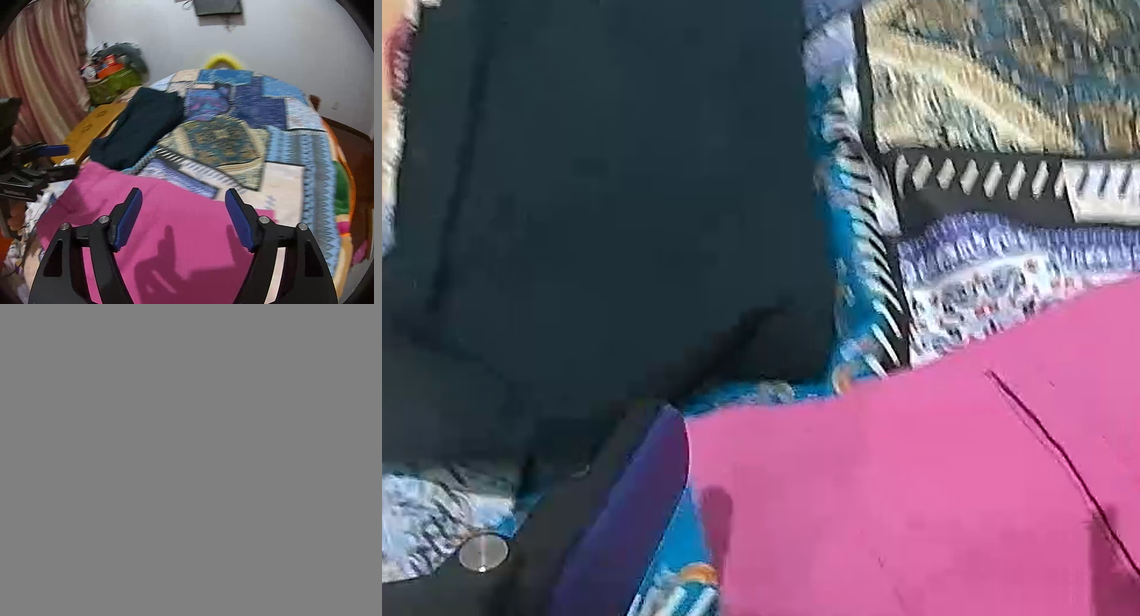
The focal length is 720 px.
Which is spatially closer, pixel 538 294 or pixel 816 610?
pixel 816 610

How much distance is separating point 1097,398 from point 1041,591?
0.208ft

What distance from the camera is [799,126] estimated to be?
0.949 ft

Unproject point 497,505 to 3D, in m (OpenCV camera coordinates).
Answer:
(-0.132, 0.097, 0.326)

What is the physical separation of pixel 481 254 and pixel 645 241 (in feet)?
0.277

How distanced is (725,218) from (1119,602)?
0.195m

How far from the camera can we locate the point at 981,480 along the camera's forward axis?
0.590 feet

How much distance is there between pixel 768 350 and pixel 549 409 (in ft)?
0.313

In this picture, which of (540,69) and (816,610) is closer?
(816,610)

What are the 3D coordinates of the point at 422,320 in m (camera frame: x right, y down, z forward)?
(-0.156, 0.010, 0.301)

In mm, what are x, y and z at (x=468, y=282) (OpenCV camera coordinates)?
(-134, -8, 307)

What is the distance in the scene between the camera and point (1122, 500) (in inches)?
6.59

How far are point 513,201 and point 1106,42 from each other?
0.295 metres

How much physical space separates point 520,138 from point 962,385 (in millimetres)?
237

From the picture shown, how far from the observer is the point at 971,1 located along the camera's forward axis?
12.59 inches

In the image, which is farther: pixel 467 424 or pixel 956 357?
pixel 467 424

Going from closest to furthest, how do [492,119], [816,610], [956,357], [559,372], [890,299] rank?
[816,610] → [956,357] → [890,299] → [559,372] → [492,119]

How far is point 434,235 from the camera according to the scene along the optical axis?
1.025 feet

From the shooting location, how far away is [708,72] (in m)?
0.315

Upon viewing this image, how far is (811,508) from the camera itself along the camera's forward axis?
181 mm

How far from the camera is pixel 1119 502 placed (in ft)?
0.548

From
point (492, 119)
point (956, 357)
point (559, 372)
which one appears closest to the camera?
point (956, 357)

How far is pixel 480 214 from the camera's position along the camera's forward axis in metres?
0.315
